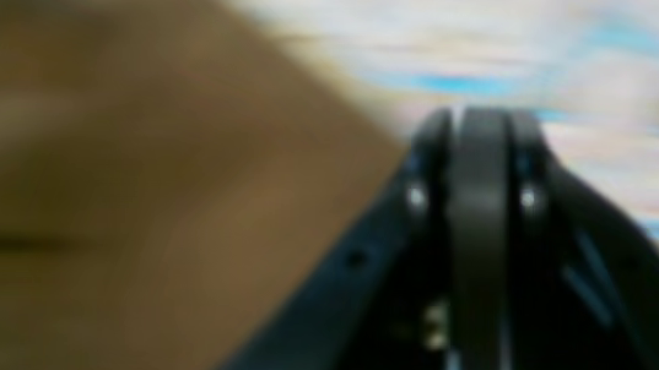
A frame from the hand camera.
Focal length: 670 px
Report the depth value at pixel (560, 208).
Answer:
Approx. 0.085 m
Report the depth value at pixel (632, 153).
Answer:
Approx. 0.203 m
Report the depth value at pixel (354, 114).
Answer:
Approx. 0.221 m
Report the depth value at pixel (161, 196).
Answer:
Approx. 0.226 m
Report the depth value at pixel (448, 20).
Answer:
Approx. 0.237 m
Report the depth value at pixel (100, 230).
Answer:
Approx. 0.226 m
